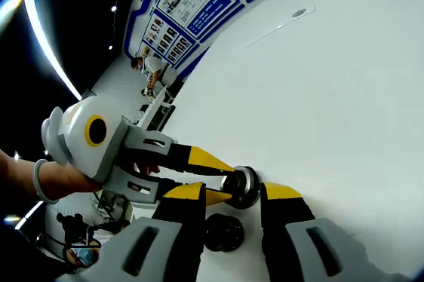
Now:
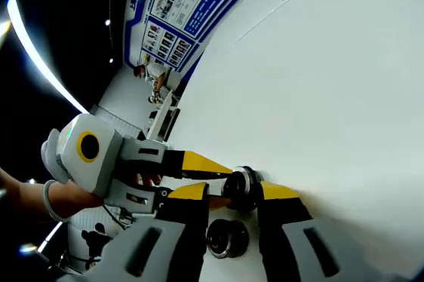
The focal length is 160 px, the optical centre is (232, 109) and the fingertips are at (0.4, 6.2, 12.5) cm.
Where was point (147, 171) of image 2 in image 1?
[148, 161]
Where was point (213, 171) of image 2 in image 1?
[217, 168]
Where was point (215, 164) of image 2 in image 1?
[219, 161]
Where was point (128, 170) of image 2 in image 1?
[130, 159]
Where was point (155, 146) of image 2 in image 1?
[161, 138]
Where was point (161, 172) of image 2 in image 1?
[163, 164]
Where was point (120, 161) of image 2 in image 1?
[123, 149]
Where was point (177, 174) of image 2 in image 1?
[180, 167]
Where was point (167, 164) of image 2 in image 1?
[172, 157]
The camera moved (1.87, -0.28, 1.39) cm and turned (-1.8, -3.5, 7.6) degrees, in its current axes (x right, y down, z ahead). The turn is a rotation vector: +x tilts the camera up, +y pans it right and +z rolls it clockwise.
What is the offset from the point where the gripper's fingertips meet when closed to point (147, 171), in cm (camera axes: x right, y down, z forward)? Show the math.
Match in image 1: (148, 161)
Lens distortion: too large to triangulate
Depth by eye: about 15.2 cm
Right of the camera: about -9.6 cm
Down from the camera: about 7.1 cm
Offset = (right, down, depth) - fingertips = (-9.6, 7.1, 15.2) - (0.4, 6.2, 12.5) = (-10.0, 0.9, 2.7) cm
Between the fingers? no
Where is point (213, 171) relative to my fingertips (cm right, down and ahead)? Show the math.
Match in image 1: (217, 168)
Lens distortion: small
With the camera's turn undone = (217, 168) rotated by (1.8, 3.5, -7.6) degrees = (234, 163)
Disparity in x = 234 - 213 = 21 px
Pixels from centre = 234 - 232 = 2 px
Depth = (focal length * move right - pixels from centre * move ahead) / disparity = (160 * 1.87 - 2 * 1.39) / 21 = (299.2 - 2.78) / 21 = 296.42 / 21 = 14.1 cm
Right of the camera: about -1.8 cm
Down from the camera: about 5.9 cm
Offset = (right, down, depth) - fingertips = (-1.8, 5.9, 14.1) - (0.4, 6.2, 12.5) = (-2.2, -0.3, 1.6) cm
Between the fingers? no
